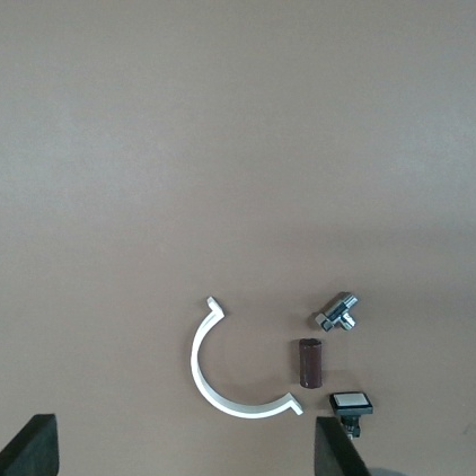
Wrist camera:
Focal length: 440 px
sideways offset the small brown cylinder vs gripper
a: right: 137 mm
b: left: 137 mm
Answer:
a: right: 137 mm
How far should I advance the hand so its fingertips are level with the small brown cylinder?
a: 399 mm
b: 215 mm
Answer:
a: 399 mm
